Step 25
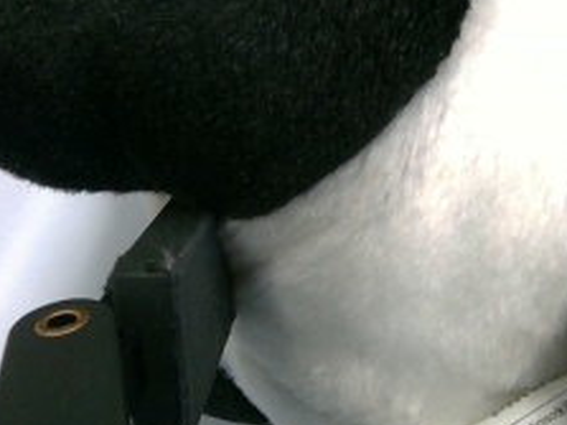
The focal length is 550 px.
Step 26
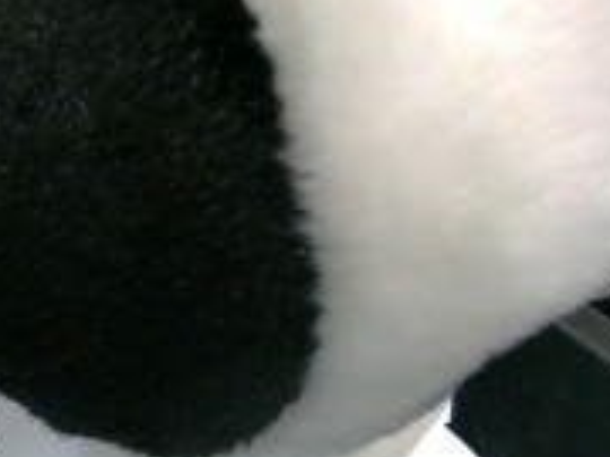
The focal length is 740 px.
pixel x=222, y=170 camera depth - 8.0 centimeters
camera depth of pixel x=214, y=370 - 8.8 centimeters
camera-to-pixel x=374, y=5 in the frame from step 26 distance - 7.5 centimeters
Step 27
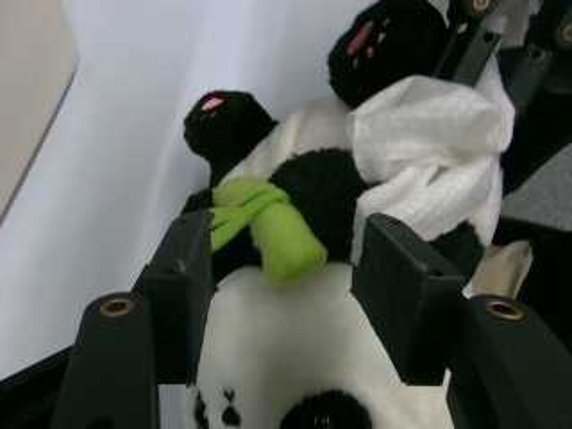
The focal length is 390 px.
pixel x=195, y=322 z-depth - 8.0 centimeters
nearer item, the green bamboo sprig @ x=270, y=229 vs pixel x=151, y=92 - the green bamboo sprig @ x=270, y=229
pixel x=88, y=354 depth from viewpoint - 5.5 centimeters
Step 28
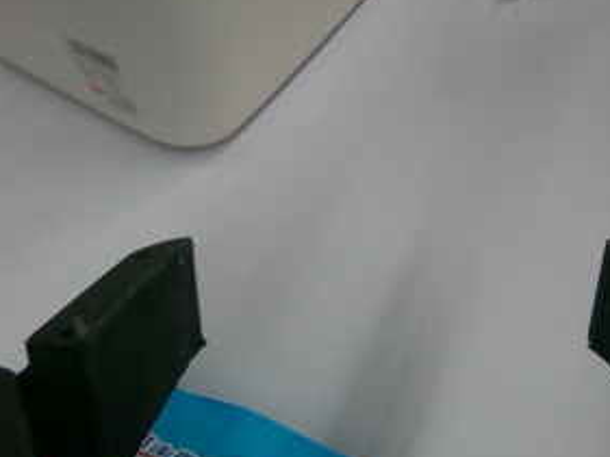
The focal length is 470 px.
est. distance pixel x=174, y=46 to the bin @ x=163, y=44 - 0.4 centimeters
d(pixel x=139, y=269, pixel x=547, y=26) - 32.7 centimeters
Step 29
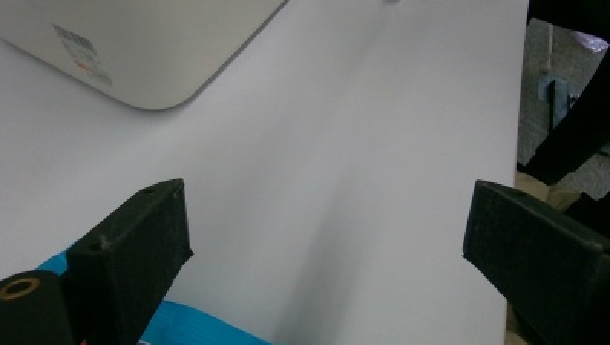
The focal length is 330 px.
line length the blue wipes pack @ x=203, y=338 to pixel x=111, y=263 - 9.1 centimeters
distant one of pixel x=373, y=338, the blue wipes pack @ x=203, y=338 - pixel x=373, y=338
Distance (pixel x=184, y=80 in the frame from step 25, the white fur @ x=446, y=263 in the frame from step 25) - 4.3 centimeters
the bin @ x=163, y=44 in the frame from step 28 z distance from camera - 17.0 centimeters
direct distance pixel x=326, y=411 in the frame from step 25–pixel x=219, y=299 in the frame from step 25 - 2.6 centimeters
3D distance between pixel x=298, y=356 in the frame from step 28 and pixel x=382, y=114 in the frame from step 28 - 14.2 centimeters
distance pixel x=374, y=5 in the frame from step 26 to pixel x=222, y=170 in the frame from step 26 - 2.2 centimeters
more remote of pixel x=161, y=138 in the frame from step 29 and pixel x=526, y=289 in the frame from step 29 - pixel x=161, y=138 in the frame from step 29
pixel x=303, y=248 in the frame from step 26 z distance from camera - 8.4 centimeters
